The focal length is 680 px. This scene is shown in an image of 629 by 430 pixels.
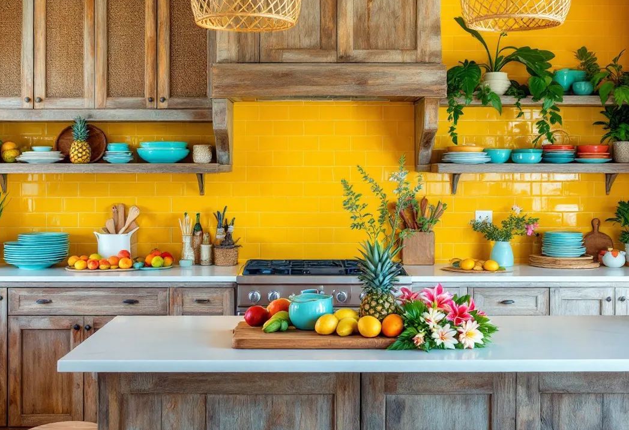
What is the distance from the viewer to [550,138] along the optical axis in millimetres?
4603

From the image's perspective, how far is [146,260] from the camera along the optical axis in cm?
453

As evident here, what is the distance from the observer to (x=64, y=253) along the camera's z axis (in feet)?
15.1

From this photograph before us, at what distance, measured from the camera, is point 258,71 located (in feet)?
13.1

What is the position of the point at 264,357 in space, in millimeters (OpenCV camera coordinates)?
(-162, 466, 2232)

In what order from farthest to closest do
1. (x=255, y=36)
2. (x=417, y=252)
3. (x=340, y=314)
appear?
1. (x=417, y=252)
2. (x=255, y=36)
3. (x=340, y=314)

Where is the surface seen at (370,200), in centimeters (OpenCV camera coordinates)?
(40, -10, 488)

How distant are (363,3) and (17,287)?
8.85 ft

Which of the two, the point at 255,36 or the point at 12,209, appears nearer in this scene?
the point at 255,36

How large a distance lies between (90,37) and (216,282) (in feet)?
5.90

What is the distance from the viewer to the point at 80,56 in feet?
14.5

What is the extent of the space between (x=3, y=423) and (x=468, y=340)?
3.16m

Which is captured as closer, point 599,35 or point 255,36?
point 255,36

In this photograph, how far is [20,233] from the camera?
4.80 metres

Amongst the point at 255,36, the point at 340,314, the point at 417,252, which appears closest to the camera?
the point at 340,314

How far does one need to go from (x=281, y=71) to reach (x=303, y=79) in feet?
0.45

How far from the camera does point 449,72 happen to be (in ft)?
14.7

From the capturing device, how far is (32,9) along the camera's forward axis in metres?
4.39

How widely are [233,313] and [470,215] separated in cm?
188

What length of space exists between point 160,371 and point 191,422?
0.90 ft

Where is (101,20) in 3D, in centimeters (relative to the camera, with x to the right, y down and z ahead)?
(-138, -126, 439)

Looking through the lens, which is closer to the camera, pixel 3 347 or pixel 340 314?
pixel 340 314

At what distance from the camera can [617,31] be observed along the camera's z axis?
4.83 meters
